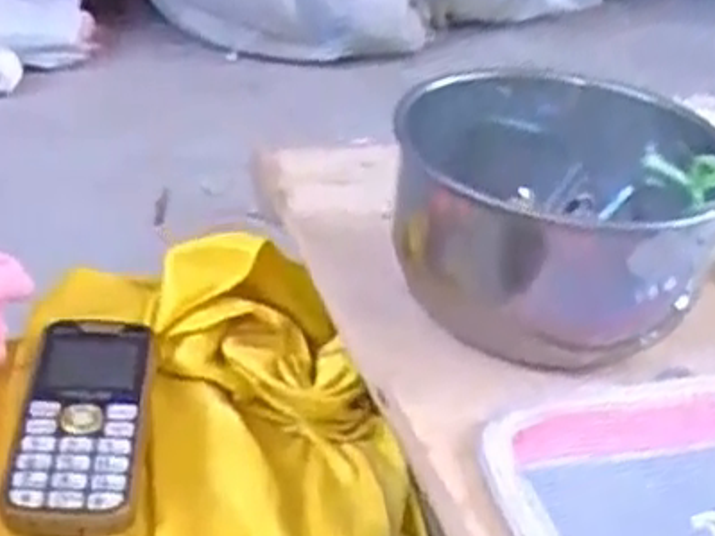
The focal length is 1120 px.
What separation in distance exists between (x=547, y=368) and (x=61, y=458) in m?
0.22

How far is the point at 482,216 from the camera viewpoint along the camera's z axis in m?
0.50

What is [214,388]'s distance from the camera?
57.4cm

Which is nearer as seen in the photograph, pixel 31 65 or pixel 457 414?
pixel 457 414

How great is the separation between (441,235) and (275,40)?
1.53 m

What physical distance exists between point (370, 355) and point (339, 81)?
174.1 cm

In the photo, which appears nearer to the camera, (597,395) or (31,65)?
(597,395)

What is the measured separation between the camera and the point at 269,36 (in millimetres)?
2081

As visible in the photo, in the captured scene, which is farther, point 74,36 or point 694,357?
point 74,36

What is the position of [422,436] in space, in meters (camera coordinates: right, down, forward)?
(0.027, 0.071, 0.475)

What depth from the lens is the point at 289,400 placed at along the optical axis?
0.57 metres

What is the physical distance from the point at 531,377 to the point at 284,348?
146 millimetres

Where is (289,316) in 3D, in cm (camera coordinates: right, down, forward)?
(-3.7, 2.6, 61.2)

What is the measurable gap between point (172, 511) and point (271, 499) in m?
0.05

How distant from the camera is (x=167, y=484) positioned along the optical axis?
1.709 feet

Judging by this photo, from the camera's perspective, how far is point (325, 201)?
0.65m

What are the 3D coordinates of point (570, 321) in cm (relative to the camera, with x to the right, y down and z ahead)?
(10.1, 2.6, 53.3)

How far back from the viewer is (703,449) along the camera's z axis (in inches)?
19.13

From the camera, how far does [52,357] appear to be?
55.4 centimetres

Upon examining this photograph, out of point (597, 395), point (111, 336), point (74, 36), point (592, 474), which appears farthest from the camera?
point (74, 36)

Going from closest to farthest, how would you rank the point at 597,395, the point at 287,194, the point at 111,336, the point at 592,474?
the point at 592,474 < the point at 597,395 < the point at 111,336 < the point at 287,194

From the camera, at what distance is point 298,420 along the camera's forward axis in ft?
1.91

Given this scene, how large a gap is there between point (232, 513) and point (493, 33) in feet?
8.02
